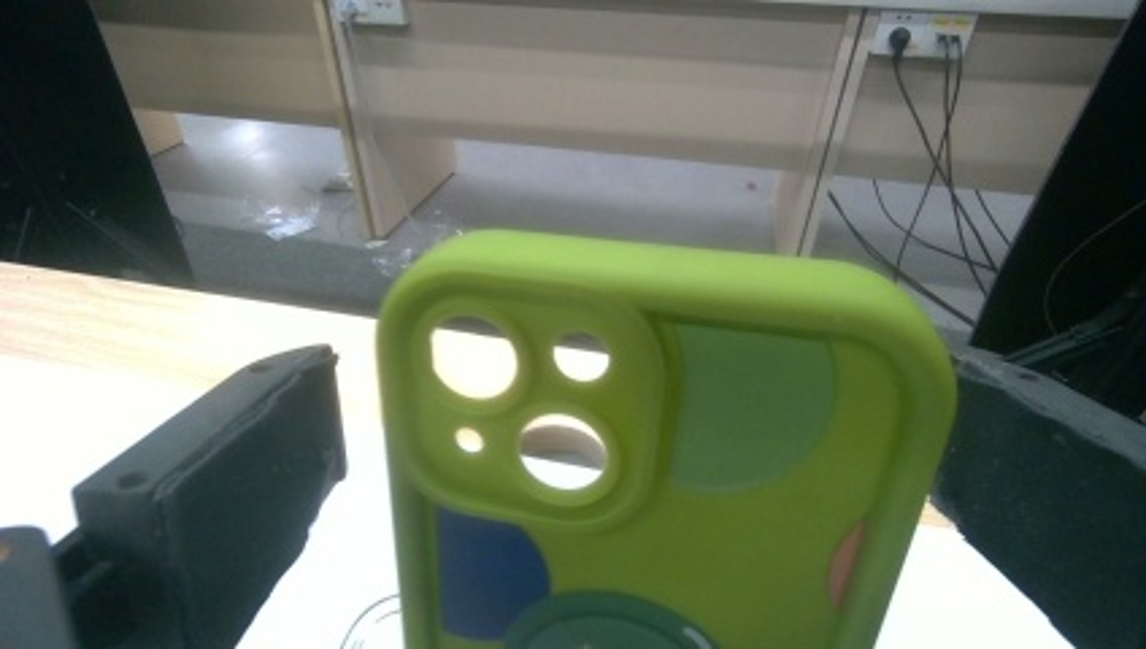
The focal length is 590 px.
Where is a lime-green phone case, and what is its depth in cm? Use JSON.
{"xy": [758, 542], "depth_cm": 8.4}
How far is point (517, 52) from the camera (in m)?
1.37
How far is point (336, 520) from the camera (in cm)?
22.2
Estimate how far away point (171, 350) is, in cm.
32.8
